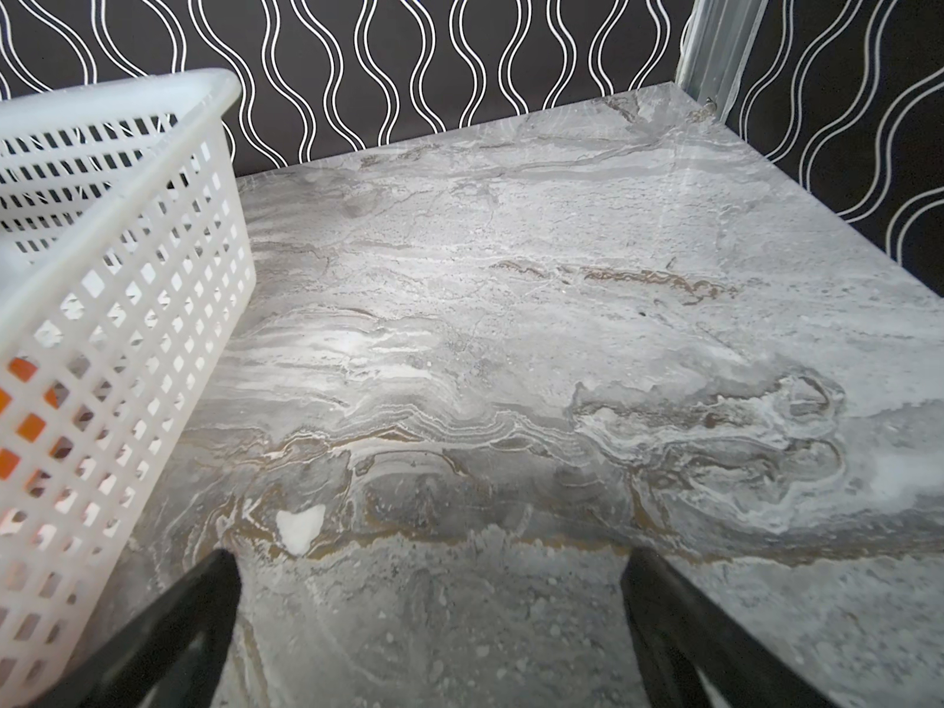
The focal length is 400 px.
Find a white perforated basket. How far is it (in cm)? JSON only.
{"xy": [69, 254], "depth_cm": 11.6}
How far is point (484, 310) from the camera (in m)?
0.214
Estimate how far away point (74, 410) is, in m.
0.136
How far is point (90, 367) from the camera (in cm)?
14.0
